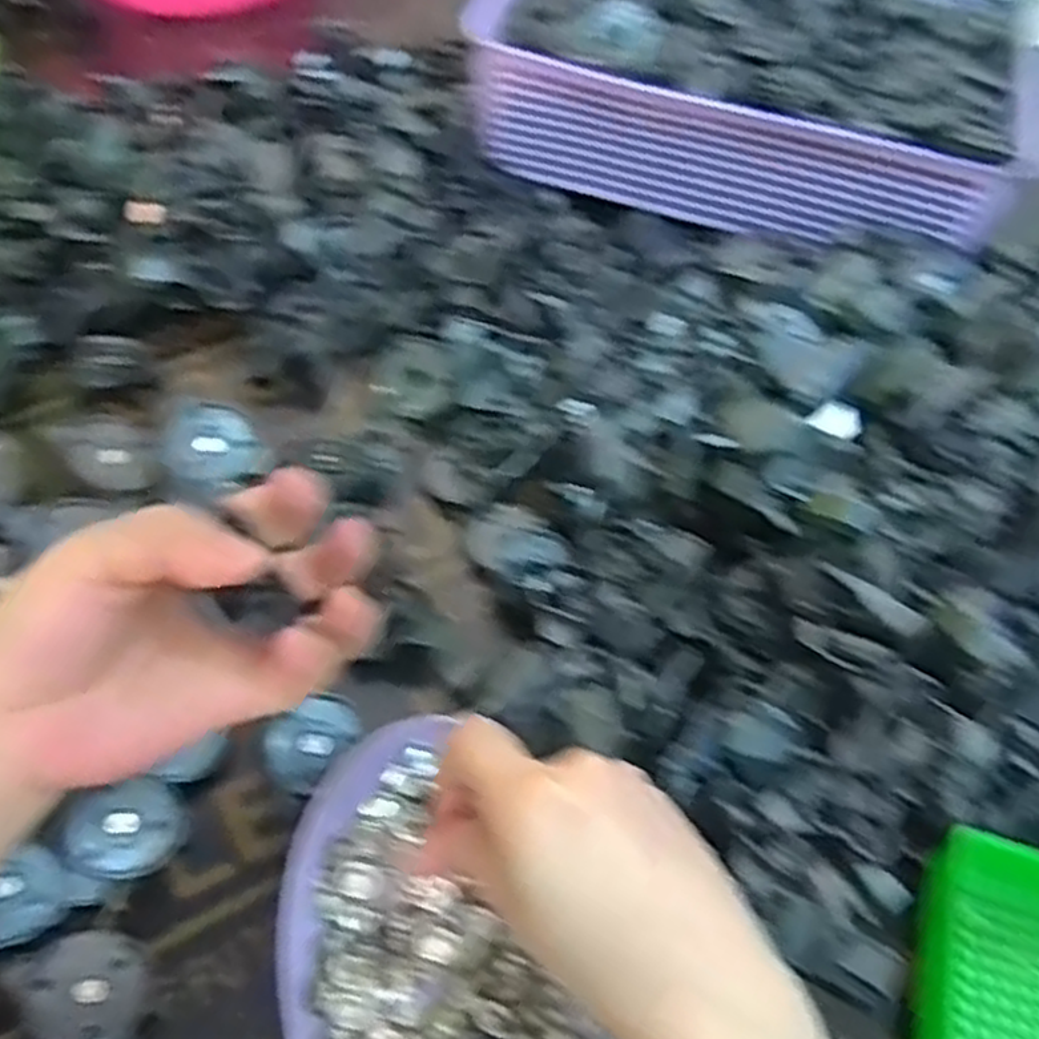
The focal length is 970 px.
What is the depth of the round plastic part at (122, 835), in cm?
39.5
